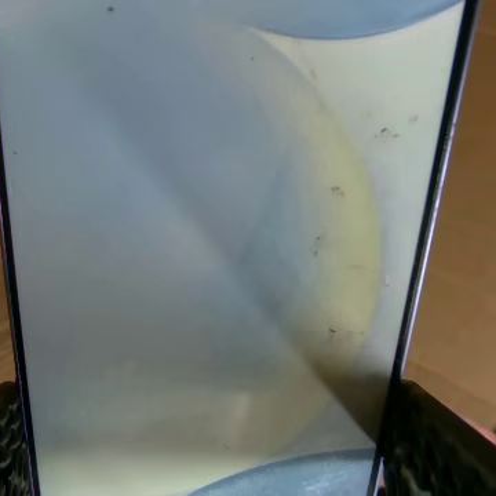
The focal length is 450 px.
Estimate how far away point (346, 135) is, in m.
0.07
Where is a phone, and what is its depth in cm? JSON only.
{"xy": [219, 131], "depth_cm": 7.3}
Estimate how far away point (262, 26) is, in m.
0.07
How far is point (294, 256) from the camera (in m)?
0.08
